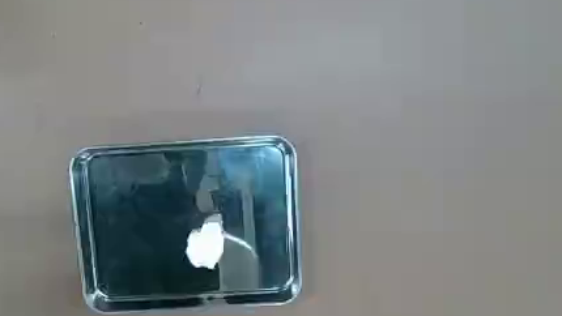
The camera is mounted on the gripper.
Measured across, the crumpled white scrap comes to 0.043 meters.
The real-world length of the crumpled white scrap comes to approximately 0.063 meters.
